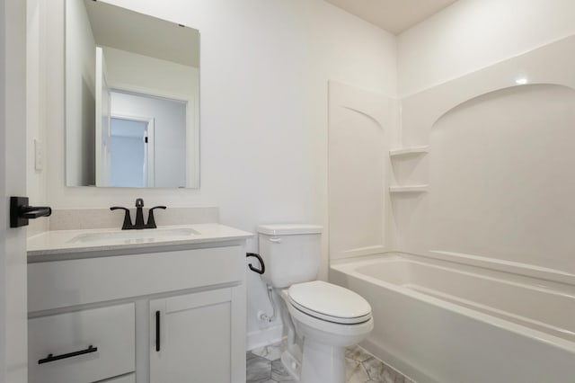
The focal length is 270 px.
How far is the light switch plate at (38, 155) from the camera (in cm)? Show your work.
Edges: (38, 139), (38, 171)
Real size ≈ 14.2 cm
Size in pixels = 171 − 139 = 32 px
Depth = focal length × real size / size in pixels = 270 × 14.2 / 32 = 119.8 cm
